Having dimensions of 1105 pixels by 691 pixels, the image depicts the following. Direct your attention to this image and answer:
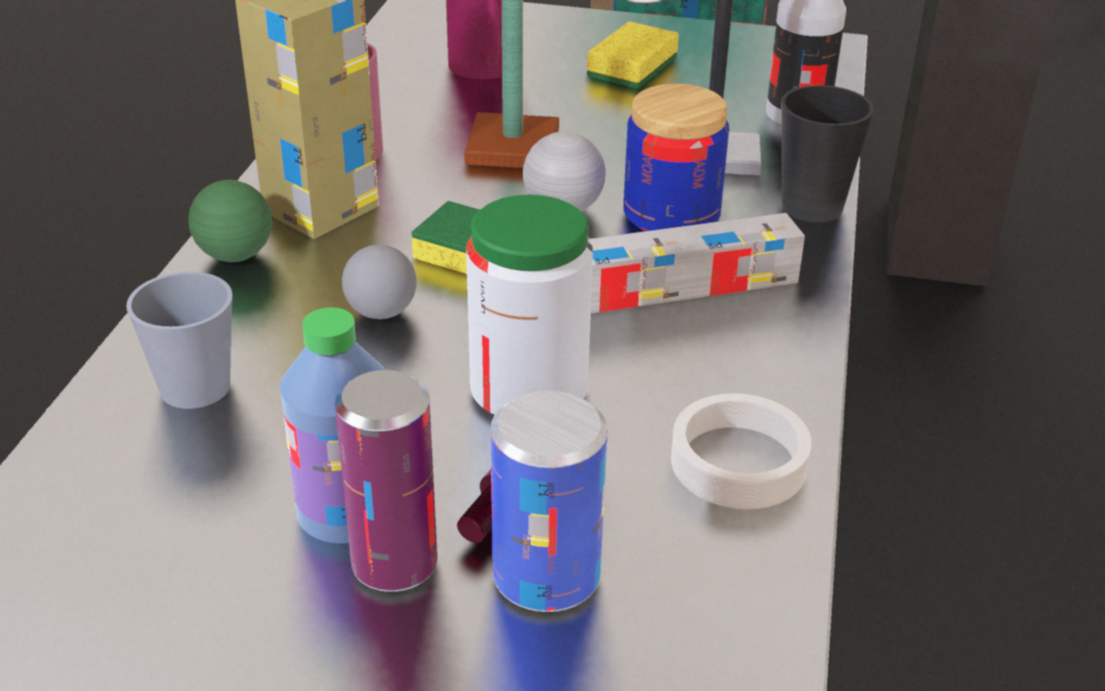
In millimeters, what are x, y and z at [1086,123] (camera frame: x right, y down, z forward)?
(1204, -501, 3040)

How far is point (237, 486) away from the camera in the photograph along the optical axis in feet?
2.93

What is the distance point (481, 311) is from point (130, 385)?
27.3 cm

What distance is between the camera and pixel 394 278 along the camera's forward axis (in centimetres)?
101.7

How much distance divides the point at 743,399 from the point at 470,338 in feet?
0.64

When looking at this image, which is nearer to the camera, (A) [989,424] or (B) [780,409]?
(B) [780,409]

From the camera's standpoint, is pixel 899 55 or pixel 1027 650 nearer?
pixel 1027 650

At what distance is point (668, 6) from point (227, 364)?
5.862ft

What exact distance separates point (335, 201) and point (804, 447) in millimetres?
472

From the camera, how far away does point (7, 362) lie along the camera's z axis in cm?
226.0

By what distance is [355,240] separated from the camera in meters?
1.15

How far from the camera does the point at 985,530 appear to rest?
6.443ft

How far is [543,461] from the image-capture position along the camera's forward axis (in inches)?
28.93

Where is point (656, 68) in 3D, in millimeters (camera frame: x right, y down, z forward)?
(110, -291, 1420)

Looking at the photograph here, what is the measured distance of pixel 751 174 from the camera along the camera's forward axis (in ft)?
4.09

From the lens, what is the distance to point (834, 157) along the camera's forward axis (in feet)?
3.72

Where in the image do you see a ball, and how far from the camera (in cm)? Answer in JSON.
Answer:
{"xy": [565, 169], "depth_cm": 113.5}

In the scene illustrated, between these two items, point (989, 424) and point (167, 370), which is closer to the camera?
point (167, 370)
